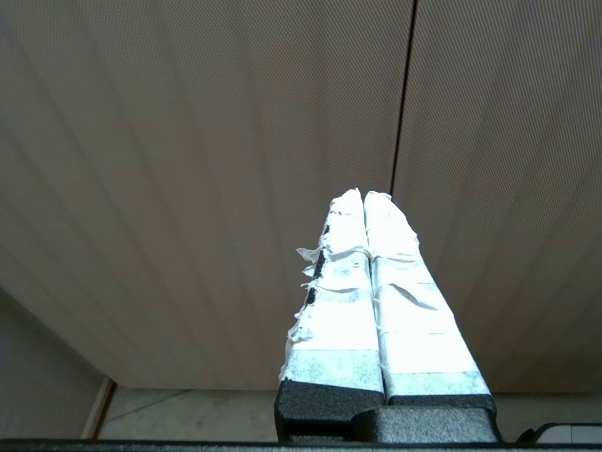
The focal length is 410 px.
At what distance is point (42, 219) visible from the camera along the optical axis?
1.268 feet

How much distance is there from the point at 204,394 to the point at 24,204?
51.3 cm

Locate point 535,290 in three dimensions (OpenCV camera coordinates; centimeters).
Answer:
(25.7, 7.1, 42.7)

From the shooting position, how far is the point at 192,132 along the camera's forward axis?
298 mm

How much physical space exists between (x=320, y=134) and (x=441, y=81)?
0.087 metres

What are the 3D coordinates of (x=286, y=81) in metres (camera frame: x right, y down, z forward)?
(-0.008, -0.092, 0.262)

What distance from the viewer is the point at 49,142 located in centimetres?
31.6

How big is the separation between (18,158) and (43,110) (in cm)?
6.2

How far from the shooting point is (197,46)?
0.250 meters

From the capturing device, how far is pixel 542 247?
372 millimetres

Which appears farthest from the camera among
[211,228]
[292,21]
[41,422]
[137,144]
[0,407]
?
[41,422]

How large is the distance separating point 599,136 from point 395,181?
0.146 meters

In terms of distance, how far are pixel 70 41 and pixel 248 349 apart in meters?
0.438

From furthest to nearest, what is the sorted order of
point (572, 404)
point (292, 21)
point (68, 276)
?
point (572, 404) > point (68, 276) > point (292, 21)

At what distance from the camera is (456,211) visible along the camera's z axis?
0.341m

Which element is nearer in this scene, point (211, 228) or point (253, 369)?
point (211, 228)

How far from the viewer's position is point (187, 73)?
0.264 metres

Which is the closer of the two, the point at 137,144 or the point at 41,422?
the point at 137,144

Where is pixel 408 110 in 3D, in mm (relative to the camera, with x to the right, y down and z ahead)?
(72, -77, 269)

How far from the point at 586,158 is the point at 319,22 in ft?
0.721

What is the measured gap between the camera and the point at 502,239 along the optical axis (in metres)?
0.365

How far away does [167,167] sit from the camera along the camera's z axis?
0.326 metres
